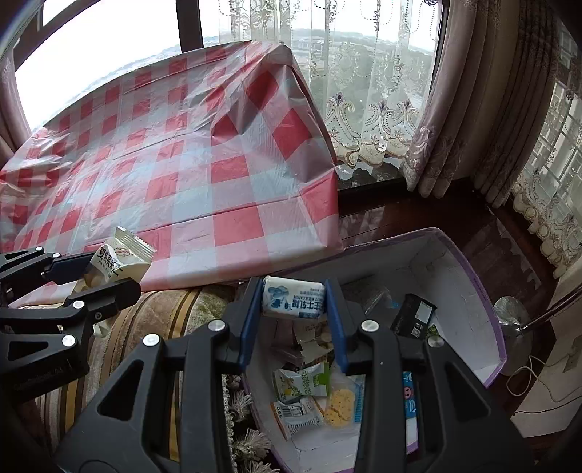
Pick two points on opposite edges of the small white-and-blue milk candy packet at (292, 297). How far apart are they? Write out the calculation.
Physical size ~ 2.1 cm
Edge pixels: (290, 319), (295, 279)
Size in the image = sqrt((295 - 290)**2 + (319 - 279)**2) = 40 px
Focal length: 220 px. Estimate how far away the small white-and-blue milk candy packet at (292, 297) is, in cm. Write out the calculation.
Depth = focal length * physical size / size in the image = 220 * 2.1 / 40 = 11.6 cm
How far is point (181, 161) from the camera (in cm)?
34.0
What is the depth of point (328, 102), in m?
0.847
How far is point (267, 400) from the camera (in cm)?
21.4
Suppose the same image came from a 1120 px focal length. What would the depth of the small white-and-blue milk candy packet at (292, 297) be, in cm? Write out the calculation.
Depth = focal length * physical size / size in the image = 1120 * 2.1 / 40 = 58.8 cm
